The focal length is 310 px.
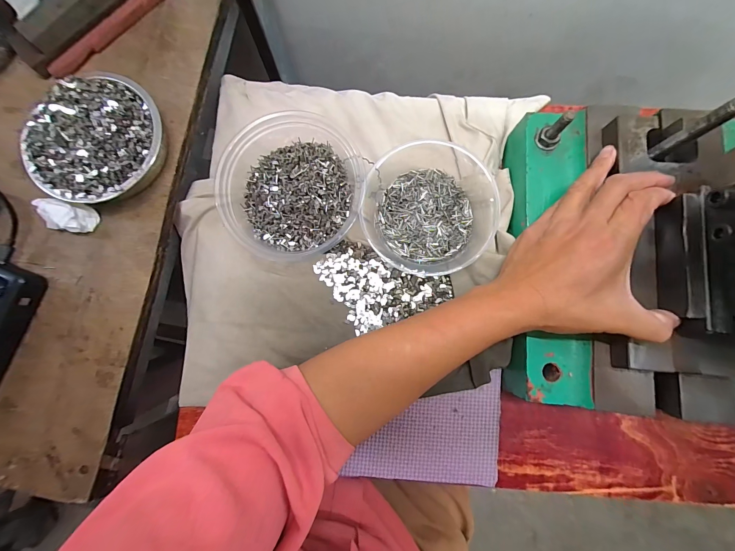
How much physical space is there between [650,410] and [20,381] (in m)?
0.527

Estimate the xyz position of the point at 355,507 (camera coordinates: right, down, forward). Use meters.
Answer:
(-0.013, 0.241, 0.326)

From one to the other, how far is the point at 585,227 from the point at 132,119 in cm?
38.7

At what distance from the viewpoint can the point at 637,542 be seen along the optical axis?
0.891 m

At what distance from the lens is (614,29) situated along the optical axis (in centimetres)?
39.9

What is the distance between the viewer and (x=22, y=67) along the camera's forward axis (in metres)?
0.302

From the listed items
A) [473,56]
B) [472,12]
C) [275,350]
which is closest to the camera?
[275,350]

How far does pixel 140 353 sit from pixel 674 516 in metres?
1.402

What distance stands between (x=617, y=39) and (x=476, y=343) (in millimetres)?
474

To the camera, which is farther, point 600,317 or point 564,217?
point 564,217

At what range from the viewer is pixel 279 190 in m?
0.292

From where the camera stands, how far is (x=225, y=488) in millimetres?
166

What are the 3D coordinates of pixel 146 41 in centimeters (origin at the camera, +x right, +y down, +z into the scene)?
(-22.4, -23.7, 31.9)

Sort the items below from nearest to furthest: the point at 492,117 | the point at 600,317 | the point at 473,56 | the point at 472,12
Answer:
the point at 600,317 → the point at 492,117 → the point at 472,12 → the point at 473,56

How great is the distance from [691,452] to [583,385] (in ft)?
0.531

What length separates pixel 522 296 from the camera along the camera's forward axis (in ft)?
0.727

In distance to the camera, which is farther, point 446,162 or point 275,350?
point 446,162

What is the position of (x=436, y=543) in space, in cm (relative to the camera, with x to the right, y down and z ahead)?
(8.0, 31.1, 36.4)

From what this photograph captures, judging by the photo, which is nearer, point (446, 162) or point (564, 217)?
point (564, 217)

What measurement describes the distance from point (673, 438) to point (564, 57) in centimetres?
48.6

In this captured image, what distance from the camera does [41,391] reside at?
0.929ft

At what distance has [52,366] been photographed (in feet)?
0.922

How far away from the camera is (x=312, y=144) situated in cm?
30.4
